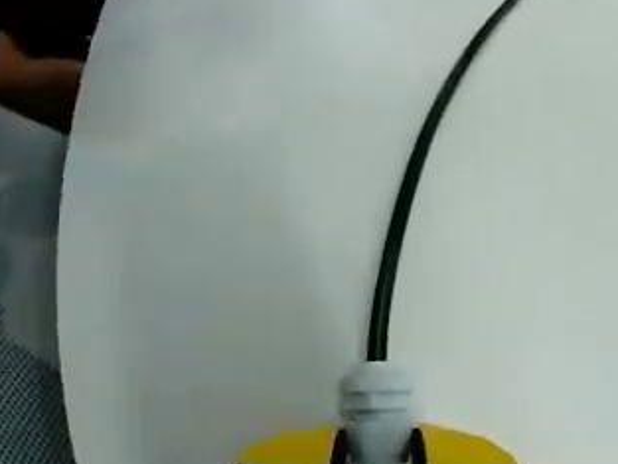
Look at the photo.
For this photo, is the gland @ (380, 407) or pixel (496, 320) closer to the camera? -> gland @ (380, 407)
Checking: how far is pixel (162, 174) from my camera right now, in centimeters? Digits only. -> 21.1
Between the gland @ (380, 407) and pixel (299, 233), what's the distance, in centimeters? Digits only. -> 8.4
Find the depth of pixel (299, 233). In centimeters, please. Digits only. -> 17.2
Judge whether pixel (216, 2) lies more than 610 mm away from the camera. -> no
